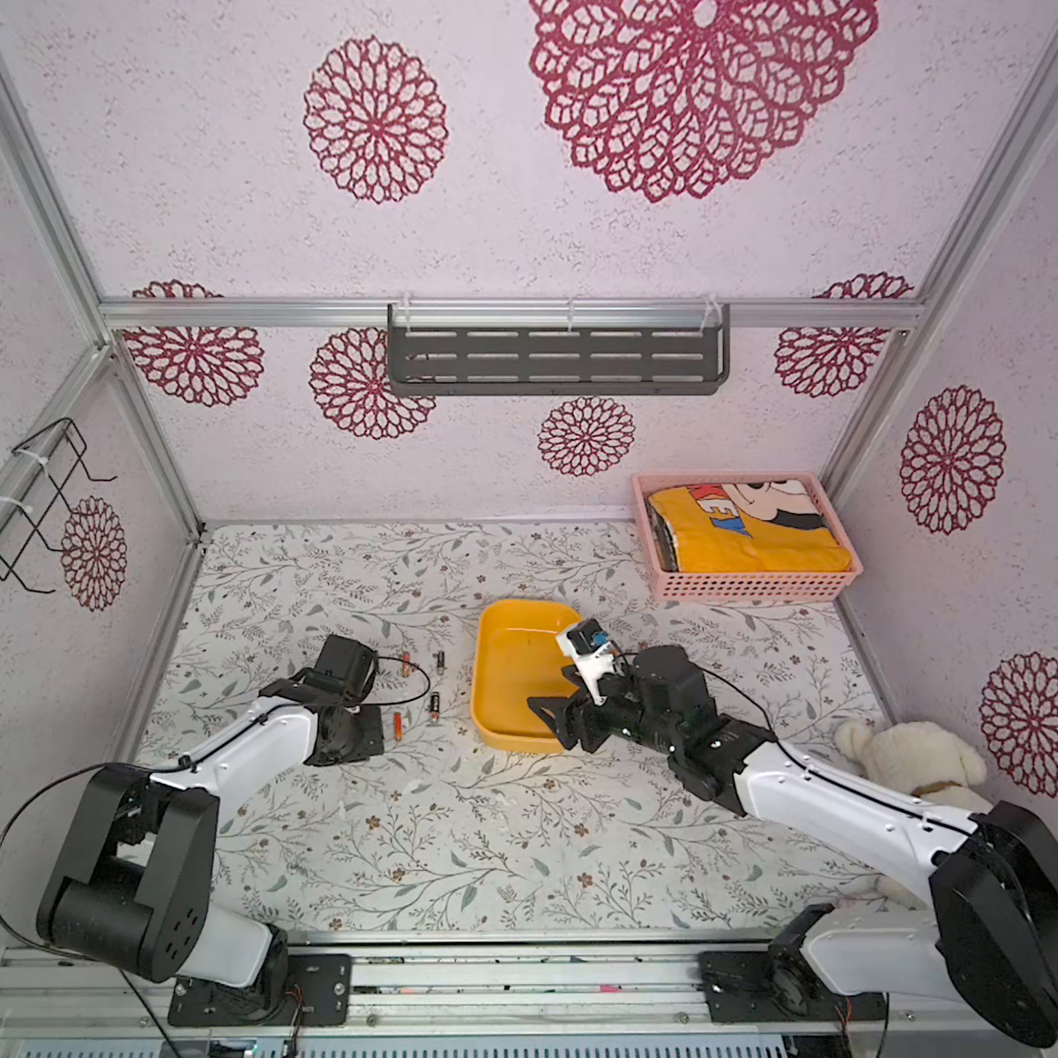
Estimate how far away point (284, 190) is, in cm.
84.3
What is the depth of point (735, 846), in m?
0.863
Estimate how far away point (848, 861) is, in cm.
85.0
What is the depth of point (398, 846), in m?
0.862
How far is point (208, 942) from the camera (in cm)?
54.6
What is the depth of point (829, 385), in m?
1.086
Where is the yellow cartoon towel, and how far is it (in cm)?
(750, 526), 113.5 cm
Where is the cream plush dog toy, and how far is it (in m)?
(932, 762), 0.851 m
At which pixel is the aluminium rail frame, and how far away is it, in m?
(302, 996), 0.748 m
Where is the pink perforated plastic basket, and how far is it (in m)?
(710, 537), 1.087 m
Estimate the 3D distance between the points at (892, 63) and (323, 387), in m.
0.834
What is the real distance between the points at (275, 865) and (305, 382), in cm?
72.3
